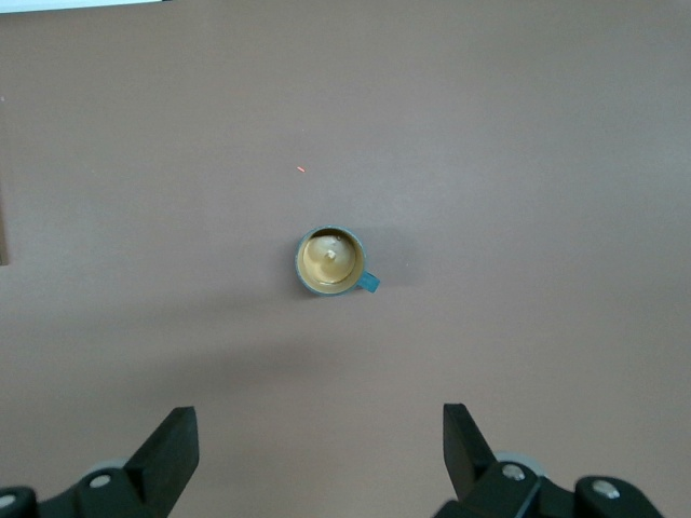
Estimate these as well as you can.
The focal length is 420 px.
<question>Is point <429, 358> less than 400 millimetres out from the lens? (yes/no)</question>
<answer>No</answer>
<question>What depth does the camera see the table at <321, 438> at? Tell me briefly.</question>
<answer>591 millimetres from the camera.</answer>
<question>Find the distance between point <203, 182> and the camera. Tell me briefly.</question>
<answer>The depth is 566 millimetres.</answer>
